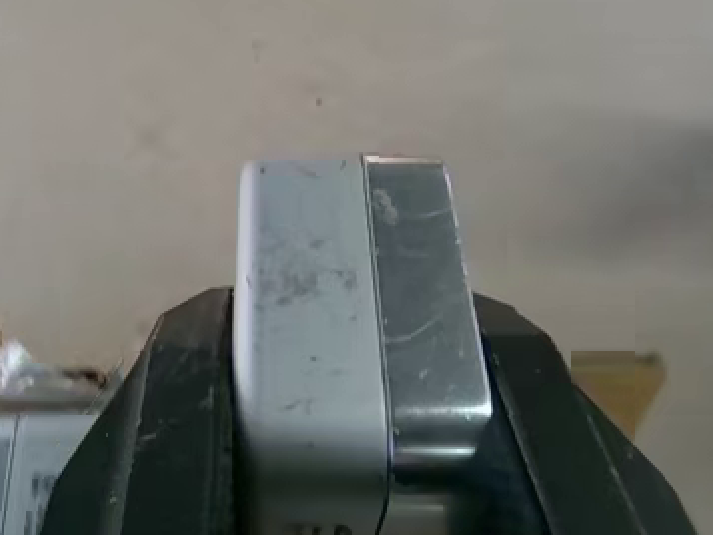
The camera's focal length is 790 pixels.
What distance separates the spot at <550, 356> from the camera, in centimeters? Roughly 7.6 centimeters from the viewpoint.
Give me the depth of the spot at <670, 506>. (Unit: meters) Maybe 0.063 meters.
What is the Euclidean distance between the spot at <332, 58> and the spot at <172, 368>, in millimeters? I get 185 millimeters.
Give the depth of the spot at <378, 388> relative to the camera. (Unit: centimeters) Roughly 6.8 centimeters from the viewpoint.
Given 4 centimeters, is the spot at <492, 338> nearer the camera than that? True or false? false
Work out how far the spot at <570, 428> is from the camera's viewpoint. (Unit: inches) 2.6 inches or so.
